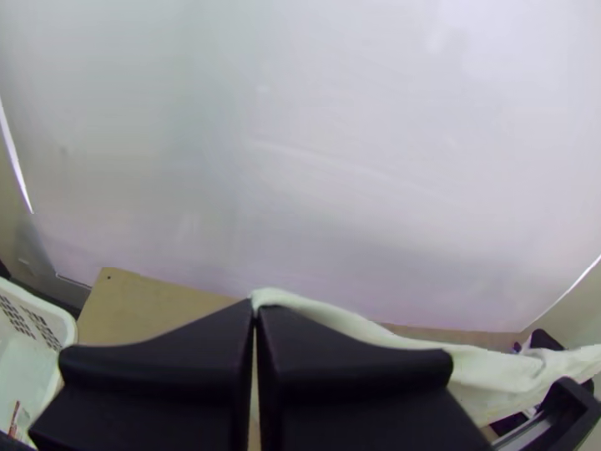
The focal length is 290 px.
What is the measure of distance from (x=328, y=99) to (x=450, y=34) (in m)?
0.217

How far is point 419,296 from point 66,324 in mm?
780

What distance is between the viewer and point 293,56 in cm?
34.1

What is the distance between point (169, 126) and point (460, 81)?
46.0cm

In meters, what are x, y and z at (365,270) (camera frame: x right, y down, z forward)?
(0.144, 0.097, 0.619)

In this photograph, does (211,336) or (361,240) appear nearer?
(211,336)

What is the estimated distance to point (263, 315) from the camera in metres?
0.077

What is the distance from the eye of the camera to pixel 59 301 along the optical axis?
2.838 ft

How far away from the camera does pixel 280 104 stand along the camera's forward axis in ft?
1.278

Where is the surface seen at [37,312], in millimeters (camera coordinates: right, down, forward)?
(-487, 168, 355)

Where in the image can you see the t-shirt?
[495,372]

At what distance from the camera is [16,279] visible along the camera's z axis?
0.842 meters

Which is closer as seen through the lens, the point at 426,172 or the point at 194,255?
the point at 426,172

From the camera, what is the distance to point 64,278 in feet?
2.408

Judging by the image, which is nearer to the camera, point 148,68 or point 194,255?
point 148,68

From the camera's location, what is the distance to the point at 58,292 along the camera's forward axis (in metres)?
0.816

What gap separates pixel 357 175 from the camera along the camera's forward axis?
1.536 ft

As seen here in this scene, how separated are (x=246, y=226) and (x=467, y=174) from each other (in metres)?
0.430
